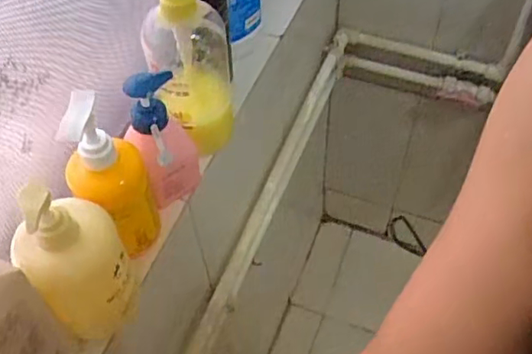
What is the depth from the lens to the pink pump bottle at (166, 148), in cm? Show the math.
Edges: (137, 72), (178, 200)
Actual size across the line of sight ~ 14.2 cm
Size in pixels = sqrt((178 - 137)**2 + (200 - 72)**2) = 134 px
Focal length ~ 570 px
Distance = focal length * actual size / size in pixels = 570 * 14.2 / 134 = 60.4 cm
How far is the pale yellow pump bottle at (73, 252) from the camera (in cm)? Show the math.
Edges: (20, 189), (127, 317)
Actual size across the line of sight ~ 14.4 cm
Size in pixels = sqrt((127 - 20)**2 + (317 - 189)**2) = 167 px
Distance = focal length * actual size / size in pixels = 570 * 14.4 / 167 = 49.1 cm
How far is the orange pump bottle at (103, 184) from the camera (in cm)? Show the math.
Edges: (63, 115), (157, 239)
Actual size across the line of sight ~ 14.2 cm
Size in pixels = sqrt((157 - 63)**2 + (239 - 115)**2) = 156 px
Distance = focal length * actual size / size in pixels = 570 * 14.2 / 156 = 51.9 cm
